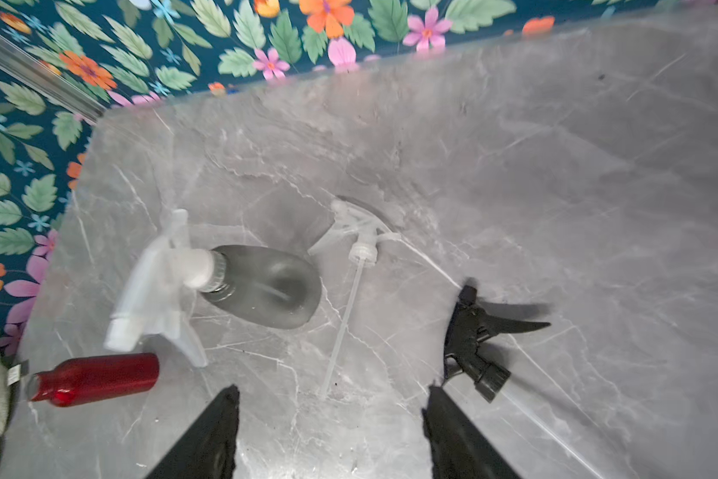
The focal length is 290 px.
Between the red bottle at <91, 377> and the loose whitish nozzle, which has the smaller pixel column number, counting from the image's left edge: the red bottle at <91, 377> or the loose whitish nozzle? the red bottle
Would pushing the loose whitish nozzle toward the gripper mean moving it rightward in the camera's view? no
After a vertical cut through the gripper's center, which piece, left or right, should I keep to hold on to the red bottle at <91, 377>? left
